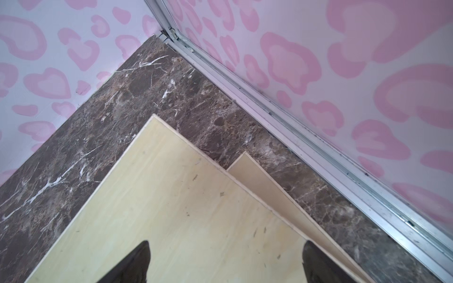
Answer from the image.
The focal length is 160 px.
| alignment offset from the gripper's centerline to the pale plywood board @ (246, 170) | Right: 2.7 cm / down: 4.0 cm. |
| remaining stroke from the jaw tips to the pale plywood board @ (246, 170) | 11.3 cm. |
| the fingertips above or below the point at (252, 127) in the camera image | Below. |
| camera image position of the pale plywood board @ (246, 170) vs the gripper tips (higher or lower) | Higher. |
